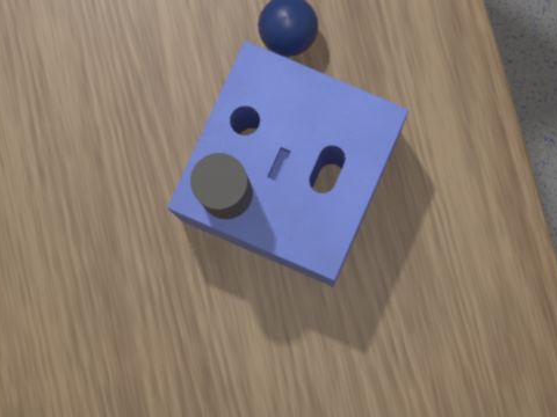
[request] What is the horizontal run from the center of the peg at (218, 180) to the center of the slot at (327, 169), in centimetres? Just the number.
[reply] 6
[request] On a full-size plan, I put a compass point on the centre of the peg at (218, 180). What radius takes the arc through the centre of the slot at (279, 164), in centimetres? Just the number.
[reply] 4
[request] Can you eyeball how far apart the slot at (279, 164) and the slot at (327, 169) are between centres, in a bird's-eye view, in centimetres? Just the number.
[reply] 3
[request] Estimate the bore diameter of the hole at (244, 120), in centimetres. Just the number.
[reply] 2
